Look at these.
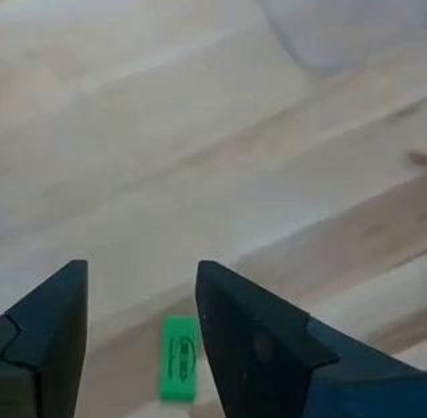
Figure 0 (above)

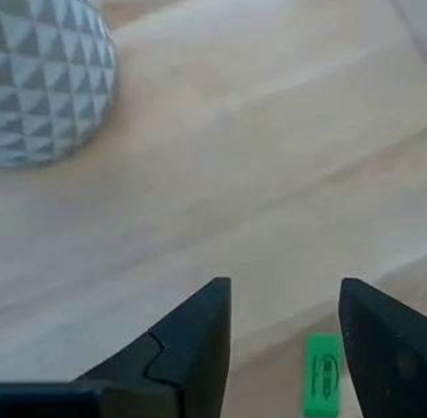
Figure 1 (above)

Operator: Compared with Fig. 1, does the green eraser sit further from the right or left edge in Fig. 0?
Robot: right
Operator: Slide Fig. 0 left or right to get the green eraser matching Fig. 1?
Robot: right
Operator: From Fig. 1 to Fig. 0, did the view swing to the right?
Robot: yes
